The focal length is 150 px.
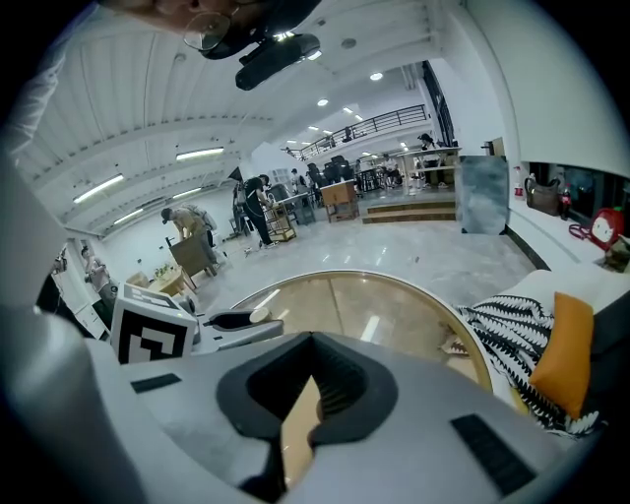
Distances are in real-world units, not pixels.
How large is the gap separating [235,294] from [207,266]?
3.503 feet

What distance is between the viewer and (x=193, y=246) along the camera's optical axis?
6.028 feet

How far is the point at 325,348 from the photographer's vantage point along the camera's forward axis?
0.083 m

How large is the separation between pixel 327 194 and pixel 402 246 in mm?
1926

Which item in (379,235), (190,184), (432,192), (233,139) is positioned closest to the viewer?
(379,235)

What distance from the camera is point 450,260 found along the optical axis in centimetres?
91.9

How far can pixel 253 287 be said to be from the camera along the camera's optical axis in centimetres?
143.8

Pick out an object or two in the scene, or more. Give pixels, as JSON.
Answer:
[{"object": "table", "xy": [353, 304]}]

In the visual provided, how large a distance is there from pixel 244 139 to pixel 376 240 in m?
3.996

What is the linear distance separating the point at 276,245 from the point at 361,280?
2414 millimetres

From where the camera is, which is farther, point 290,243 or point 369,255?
point 290,243

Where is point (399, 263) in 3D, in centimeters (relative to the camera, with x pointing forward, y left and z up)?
(111.6, -68.0, -5.5)

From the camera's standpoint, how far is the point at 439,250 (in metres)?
1.077

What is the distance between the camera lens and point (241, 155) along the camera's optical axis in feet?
11.801

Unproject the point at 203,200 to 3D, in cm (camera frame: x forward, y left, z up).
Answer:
(403.6, 365.8, 184.2)

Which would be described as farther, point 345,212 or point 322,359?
point 345,212

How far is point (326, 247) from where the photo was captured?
1.880 metres

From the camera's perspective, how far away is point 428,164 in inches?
89.54
